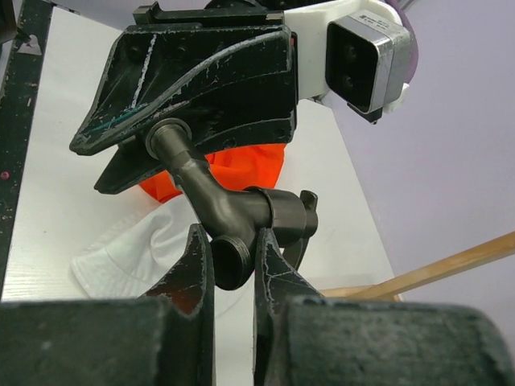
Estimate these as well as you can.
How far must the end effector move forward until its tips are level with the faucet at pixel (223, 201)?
Approximately 1.2 centimeters.

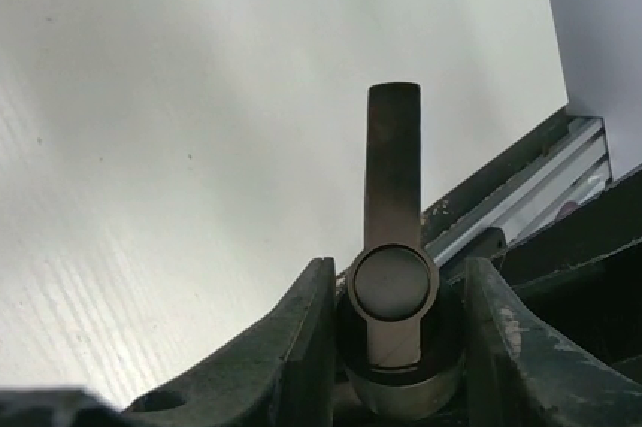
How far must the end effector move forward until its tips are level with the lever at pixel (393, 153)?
Approximately 2.2 centimeters.

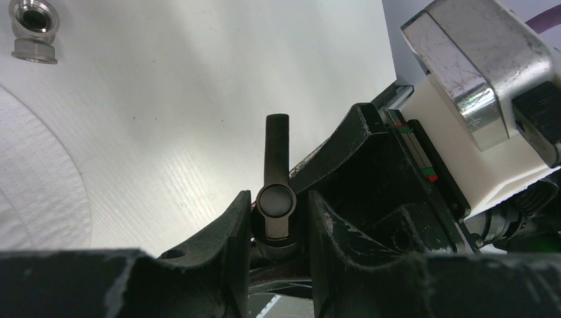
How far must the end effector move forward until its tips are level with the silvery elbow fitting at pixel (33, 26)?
Approximately 11.7 centimeters.

